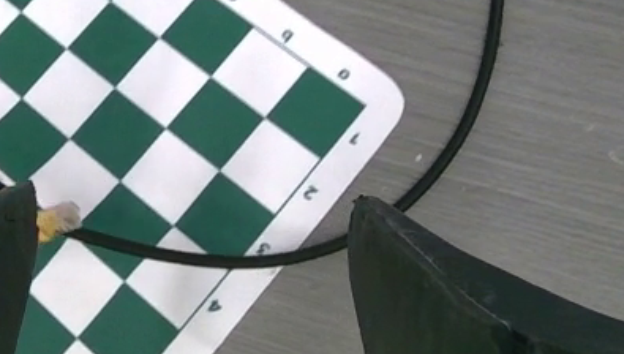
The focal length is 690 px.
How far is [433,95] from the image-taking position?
1.209 ft

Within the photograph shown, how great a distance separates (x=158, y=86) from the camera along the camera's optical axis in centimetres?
36.0

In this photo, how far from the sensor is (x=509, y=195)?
14.18 inches

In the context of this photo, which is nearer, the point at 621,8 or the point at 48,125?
the point at 48,125

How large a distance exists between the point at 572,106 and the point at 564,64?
0.076 feet

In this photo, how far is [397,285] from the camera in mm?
116

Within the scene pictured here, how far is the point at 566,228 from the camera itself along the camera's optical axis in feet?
1.176

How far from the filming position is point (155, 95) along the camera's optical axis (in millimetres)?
359

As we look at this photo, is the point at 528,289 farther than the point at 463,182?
No

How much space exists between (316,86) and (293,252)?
8.8 cm

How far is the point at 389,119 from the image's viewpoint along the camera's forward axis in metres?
0.363

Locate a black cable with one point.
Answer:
[495, 33]

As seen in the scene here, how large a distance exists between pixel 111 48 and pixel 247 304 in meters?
0.156

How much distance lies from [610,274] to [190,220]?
0.668 ft

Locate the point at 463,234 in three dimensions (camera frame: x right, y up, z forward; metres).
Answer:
(0.072, -0.028, 0.355)

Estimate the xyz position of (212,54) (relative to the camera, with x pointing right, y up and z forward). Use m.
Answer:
(-0.055, 0.067, 0.365)

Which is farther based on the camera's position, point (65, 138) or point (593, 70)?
point (593, 70)

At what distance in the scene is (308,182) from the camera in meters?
0.354
